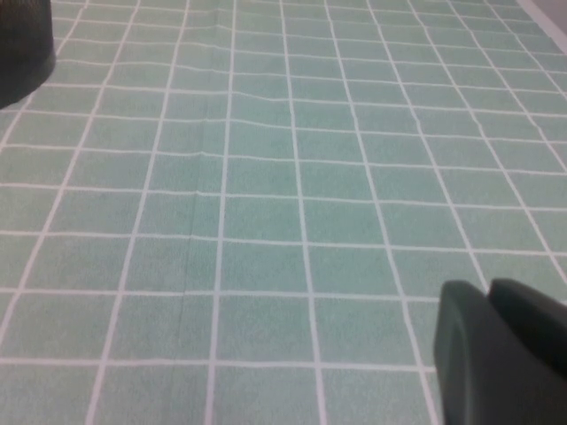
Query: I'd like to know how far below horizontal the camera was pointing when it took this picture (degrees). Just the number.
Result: 41
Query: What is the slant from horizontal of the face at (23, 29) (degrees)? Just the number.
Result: 86
